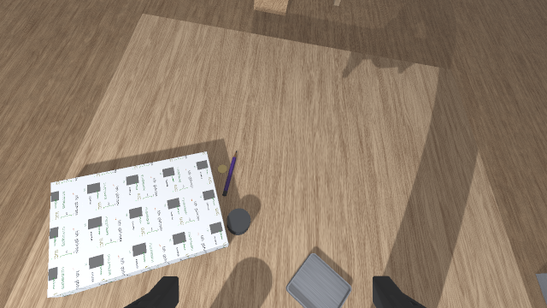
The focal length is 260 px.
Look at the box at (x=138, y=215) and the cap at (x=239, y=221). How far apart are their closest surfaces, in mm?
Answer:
6
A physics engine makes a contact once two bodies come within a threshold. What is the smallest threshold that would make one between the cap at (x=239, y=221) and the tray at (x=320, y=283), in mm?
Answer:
117
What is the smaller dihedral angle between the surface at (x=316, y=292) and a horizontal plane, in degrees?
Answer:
0
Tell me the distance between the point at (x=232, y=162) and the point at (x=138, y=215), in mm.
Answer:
198
